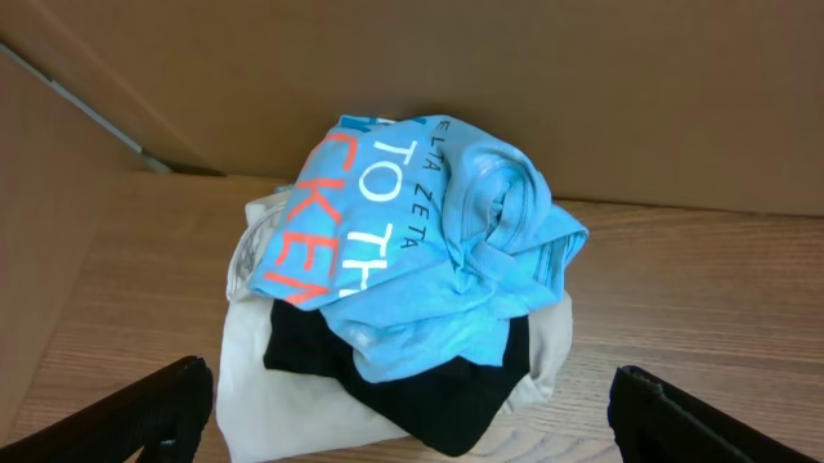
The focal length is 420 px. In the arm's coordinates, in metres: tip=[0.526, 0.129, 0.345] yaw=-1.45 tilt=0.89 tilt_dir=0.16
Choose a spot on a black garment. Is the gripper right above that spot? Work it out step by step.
Black garment: at (442, 404)
Where the gripper would land: (423, 410)
Gap right in the image ~ 0.015 m
Gap up in the image ~ 0.005 m
Image right, in the arm's axes = (cos(yaw), sin(yaw)) = (cos(-1.45), sin(-1.45)) = (0.121, -0.993)
Image up, in the arm's axes = (-sin(yaw), cos(yaw)) = (0.993, 0.121)
Move = gap right * image right + gap up * image up = 0.015 * (0.121, -0.993) + 0.005 * (0.993, 0.121) = (0.007, -0.014) m
Target = tip + move = (0.526, 0.129) + (0.007, -0.014) = (0.533, 0.115) m
Distance to move = sqrt(0.007**2 + (-0.014)**2) = 0.016 m
Lined up (within 0.02 m)? 0.016 < 0.02, so yes
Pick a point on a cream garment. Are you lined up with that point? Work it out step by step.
Cream garment: at (290, 416)
Where the gripper would land: (423, 410)
Gap right in the image ~ -0.111 m
Gap up in the image ~ -0.005 m
Image right, in the arm's axes = (cos(yaw), sin(yaw)) = (cos(-1.45), sin(-1.45)) = (0.121, -0.993)
Image up, in the arm's axes = (-sin(yaw), cos(yaw)) = (0.993, 0.121)
Move = gap right * image right + gap up * image up = -0.111 * (0.121, -0.993) + (-0.005) * (0.993, 0.121) = (-0.018, 0.110) m
Target = tip + move = (0.526, 0.129) + (-0.018, 0.110) = (0.508, 0.239) m
Distance to move = sqrt((-0.018)**2 + 0.110**2) = 0.111 m
Lined up (within 0.02 m)? 0.111 >= 0.02, so no
